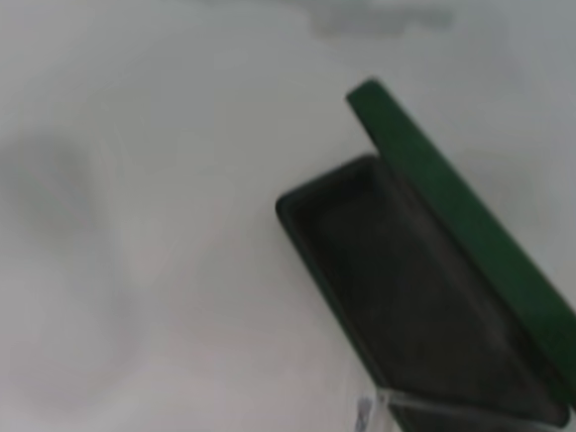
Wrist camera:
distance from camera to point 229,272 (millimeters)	318
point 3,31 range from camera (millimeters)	423
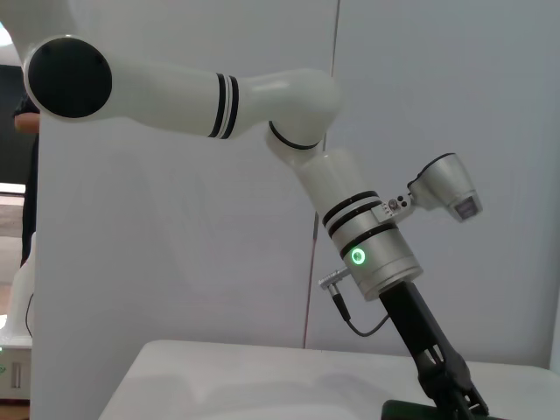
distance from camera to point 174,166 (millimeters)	708
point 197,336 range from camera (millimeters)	729
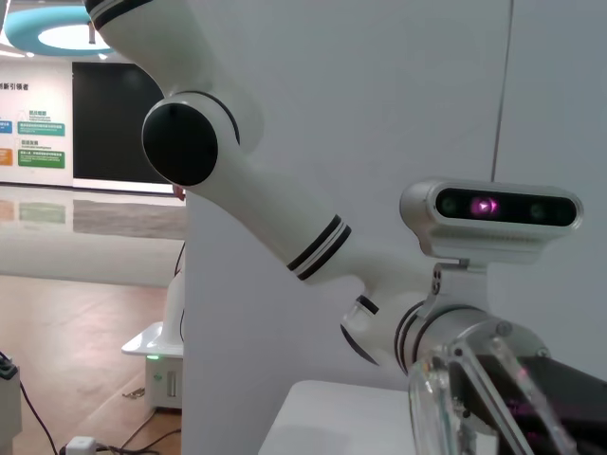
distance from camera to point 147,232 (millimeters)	4326
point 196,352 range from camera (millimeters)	760
